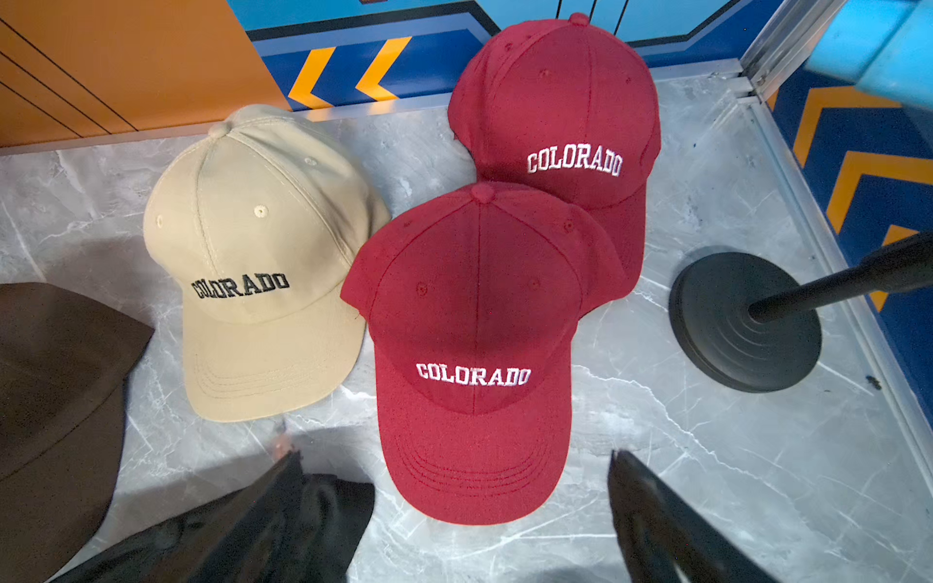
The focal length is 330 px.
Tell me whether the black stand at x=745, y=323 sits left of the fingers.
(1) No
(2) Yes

1

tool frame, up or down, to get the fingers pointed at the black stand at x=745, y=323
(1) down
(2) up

1

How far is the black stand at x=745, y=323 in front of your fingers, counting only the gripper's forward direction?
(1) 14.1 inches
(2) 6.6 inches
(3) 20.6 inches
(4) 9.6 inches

2

